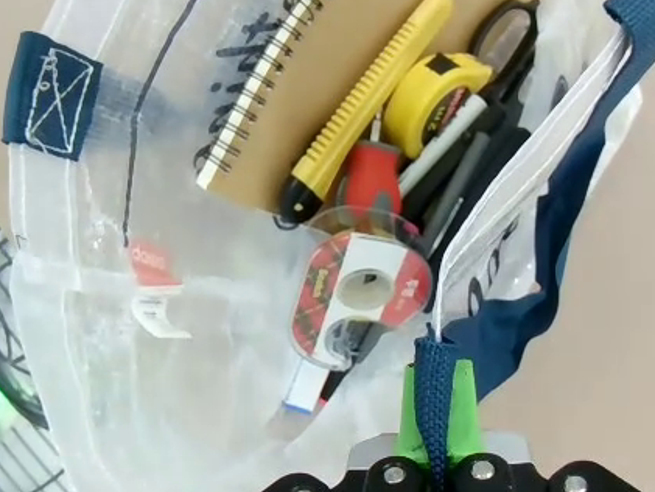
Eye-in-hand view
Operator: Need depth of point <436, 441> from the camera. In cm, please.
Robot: The camera is separated from point <436, 441> by 11.4 centimeters.
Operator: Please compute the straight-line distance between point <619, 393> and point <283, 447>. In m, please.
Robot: From point <619, 393> to point <283, 447> it is 0.232 meters.
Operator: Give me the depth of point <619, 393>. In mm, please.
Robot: Measured from the camera, point <619, 393> is 341 millimeters away.
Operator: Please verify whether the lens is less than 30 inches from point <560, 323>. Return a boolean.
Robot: true
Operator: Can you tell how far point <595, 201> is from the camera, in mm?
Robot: From where the picture was taken, point <595, 201> is about 352 millimeters away.
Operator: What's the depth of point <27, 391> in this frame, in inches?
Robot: The z-distance from the camera to point <27, 391> is 20.0 inches.
